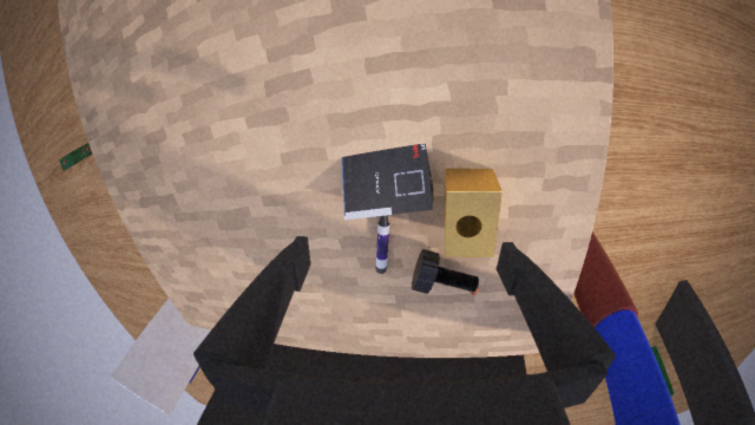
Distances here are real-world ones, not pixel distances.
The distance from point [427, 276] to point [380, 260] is 65 millimetres.
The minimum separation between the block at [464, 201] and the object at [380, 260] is 60 millimetres.
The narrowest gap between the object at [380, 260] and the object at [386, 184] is 4 millimetres.
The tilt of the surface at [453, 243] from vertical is 90 degrees.
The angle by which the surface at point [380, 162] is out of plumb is 51 degrees.
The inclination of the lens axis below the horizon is 57 degrees.
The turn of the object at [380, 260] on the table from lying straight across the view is 88 degrees.
